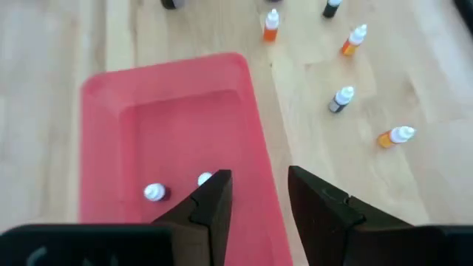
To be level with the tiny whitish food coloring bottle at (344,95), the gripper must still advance 7 in.
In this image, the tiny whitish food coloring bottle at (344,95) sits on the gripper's right.
